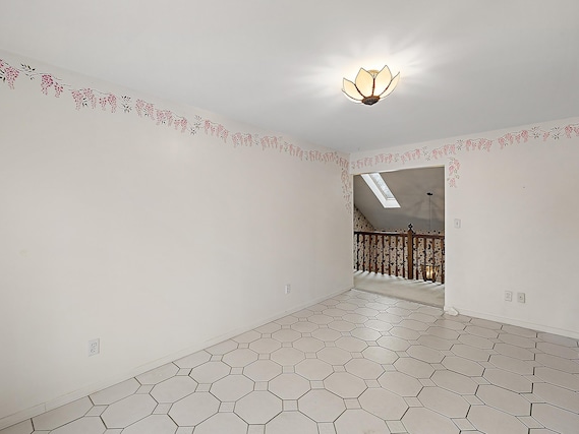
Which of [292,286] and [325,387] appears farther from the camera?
[292,286]

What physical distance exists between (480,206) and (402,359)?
7.14ft

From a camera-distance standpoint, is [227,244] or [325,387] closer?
[325,387]

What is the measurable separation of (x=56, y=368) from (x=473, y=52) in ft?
11.1

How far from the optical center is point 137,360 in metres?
2.41

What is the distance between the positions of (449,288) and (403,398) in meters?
2.24

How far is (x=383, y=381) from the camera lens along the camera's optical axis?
7.42 ft

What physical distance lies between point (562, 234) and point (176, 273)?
3.95 meters

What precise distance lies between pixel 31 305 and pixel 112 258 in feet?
1.75

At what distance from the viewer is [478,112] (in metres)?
2.84

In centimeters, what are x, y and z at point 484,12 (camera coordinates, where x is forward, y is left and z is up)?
(143, -96, 100)

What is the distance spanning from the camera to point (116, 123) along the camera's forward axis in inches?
90.1

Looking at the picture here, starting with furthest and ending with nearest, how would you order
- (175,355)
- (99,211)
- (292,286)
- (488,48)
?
1. (292,286)
2. (175,355)
3. (99,211)
4. (488,48)

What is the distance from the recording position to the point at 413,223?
23.4 feet

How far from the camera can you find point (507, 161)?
339 cm

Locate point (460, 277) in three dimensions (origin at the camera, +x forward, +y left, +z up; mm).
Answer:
(3757, -2211, -788)

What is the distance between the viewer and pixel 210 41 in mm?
1692

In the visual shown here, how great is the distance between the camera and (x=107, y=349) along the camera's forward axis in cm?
224

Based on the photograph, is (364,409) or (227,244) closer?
(364,409)

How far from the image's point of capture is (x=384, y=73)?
6.24 feet

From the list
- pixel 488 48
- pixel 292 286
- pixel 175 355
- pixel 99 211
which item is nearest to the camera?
pixel 488 48

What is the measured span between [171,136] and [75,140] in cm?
72

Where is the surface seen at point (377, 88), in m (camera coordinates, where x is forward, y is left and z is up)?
(1.99, -0.60, 0.87)
